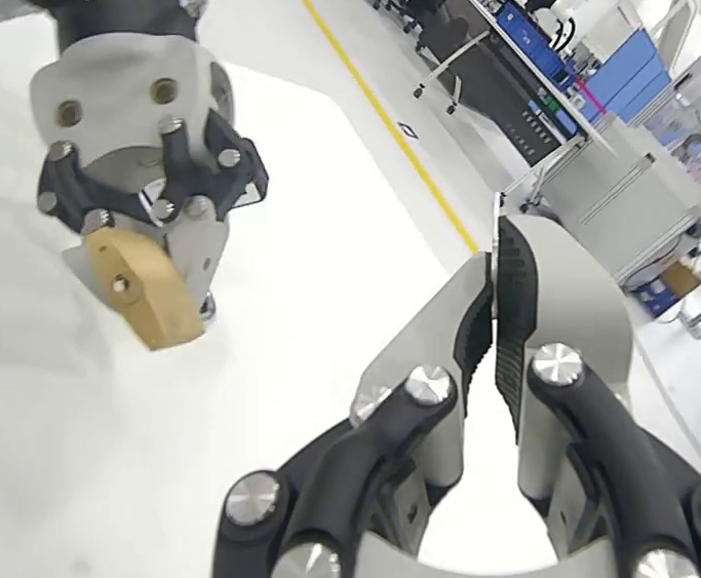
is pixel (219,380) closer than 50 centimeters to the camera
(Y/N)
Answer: Y
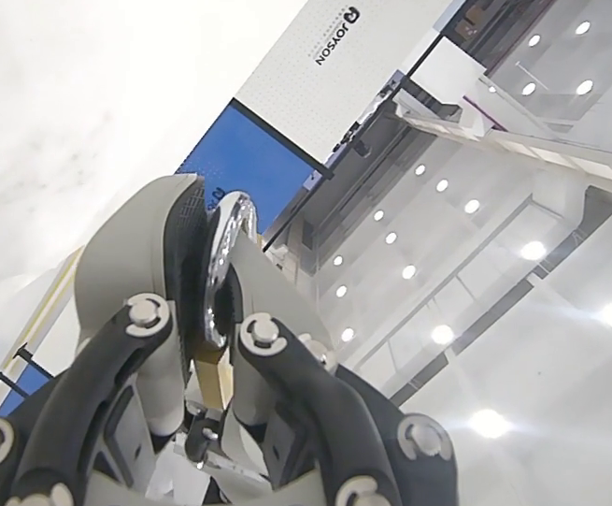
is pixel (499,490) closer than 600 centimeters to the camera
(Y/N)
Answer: N
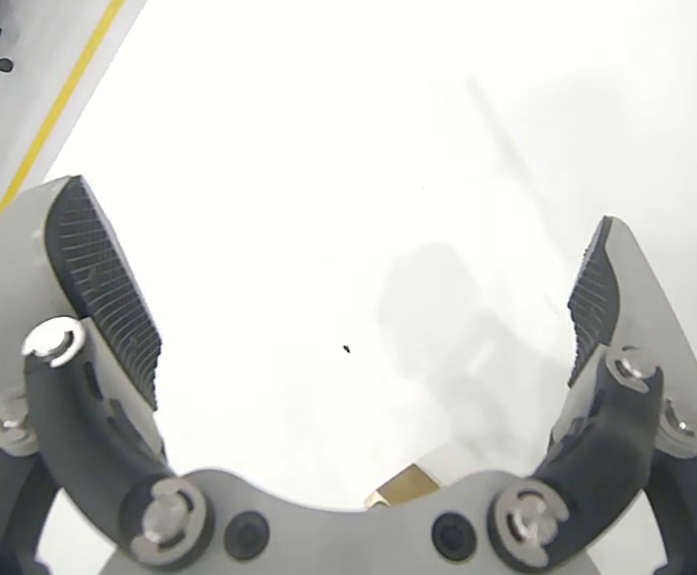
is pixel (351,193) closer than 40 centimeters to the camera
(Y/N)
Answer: Y
